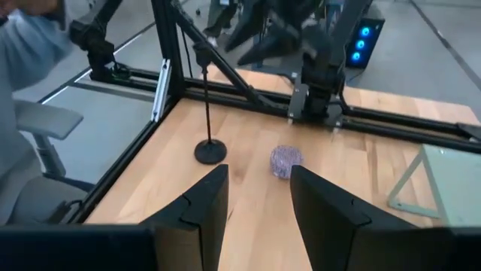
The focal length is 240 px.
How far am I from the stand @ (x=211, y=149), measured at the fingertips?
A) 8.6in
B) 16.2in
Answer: B) 16.2in
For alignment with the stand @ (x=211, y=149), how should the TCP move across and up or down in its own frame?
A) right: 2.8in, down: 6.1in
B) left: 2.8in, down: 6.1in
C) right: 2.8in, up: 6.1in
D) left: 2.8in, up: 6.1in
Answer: B) left: 2.8in, down: 6.1in
